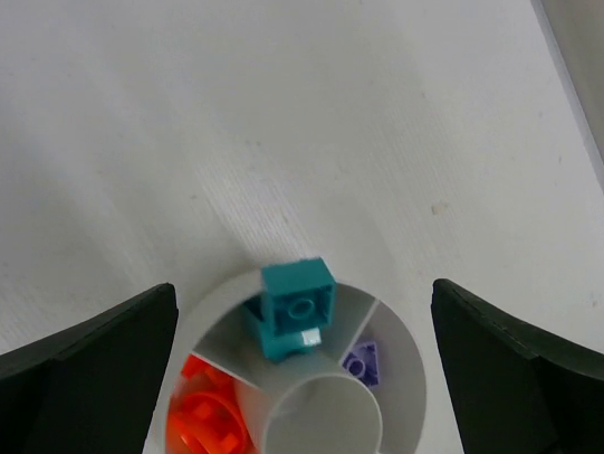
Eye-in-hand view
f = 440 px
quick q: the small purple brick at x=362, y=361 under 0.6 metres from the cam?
Yes
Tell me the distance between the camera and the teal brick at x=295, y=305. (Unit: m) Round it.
0.22 metres
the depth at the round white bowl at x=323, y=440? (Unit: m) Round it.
0.24 metres
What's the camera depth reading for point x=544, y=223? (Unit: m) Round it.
0.40 metres
